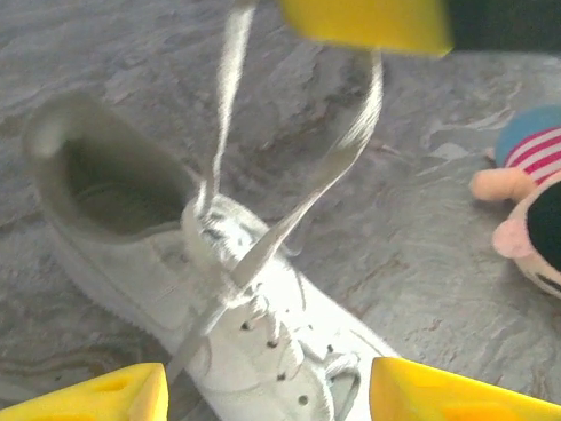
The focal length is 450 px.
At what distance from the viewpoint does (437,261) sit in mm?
325

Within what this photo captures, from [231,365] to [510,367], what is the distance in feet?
0.634

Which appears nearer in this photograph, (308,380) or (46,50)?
(308,380)

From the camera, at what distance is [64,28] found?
43.6cm

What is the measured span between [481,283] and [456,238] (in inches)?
1.49

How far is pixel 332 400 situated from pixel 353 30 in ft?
0.486

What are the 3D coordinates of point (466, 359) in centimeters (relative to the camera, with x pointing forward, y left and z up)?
(28.2, -11.6, -9.3)

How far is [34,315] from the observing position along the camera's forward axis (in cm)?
26.1

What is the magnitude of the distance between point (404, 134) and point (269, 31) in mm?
187

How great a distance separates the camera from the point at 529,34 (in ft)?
0.264

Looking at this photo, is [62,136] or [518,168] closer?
[62,136]

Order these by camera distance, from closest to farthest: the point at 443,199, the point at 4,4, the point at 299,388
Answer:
the point at 299,388, the point at 443,199, the point at 4,4

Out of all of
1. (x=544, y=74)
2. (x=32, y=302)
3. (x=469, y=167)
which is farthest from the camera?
(x=544, y=74)

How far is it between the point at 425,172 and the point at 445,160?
0.027 m

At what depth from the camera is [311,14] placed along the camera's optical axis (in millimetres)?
98

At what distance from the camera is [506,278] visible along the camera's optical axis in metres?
0.324

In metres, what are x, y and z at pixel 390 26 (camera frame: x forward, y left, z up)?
(0.087, -0.021, 0.035)

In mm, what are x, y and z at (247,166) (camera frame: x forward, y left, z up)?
(356, 26, 35)

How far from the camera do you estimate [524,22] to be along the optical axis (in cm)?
8.0

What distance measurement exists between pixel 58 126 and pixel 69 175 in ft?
0.088

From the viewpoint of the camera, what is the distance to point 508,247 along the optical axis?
28.4 centimetres

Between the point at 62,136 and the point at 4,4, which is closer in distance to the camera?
the point at 62,136

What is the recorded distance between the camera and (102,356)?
253 mm
